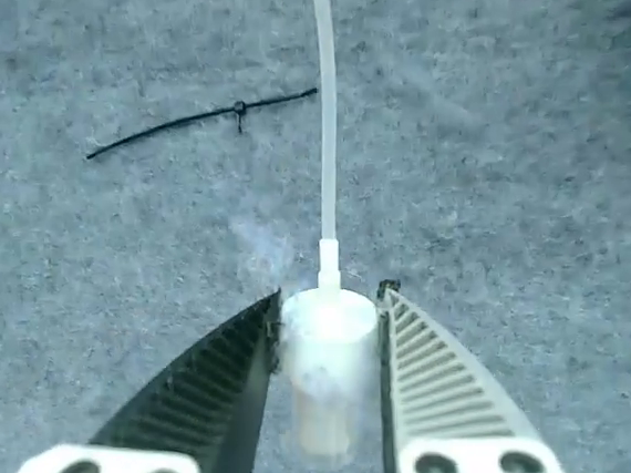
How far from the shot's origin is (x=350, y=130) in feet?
0.674

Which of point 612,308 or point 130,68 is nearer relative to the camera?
point 612,308

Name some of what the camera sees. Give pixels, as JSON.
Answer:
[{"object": "black cable tie", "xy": [240, 109]}]

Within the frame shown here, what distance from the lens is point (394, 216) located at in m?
0.206

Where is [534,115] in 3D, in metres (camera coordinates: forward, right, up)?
(0.192, 0.083, 0.046)

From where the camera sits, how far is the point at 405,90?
200 millimetres

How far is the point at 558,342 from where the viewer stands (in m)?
0.201

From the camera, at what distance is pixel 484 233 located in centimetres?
20.1

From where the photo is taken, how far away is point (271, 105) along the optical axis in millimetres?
210

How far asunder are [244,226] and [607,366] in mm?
157

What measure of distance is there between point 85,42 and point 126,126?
42mm

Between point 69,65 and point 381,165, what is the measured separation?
0.485 feet

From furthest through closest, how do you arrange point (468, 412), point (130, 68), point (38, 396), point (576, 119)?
point (38, 396) → point (130, 68) → point (576, 119) → point (468, 412)

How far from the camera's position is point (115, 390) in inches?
9.44

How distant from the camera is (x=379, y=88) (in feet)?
0.661

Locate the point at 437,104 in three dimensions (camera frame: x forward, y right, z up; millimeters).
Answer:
(198, 48, 52)

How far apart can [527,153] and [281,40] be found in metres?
0.108

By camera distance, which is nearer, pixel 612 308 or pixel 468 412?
pixel 468 412
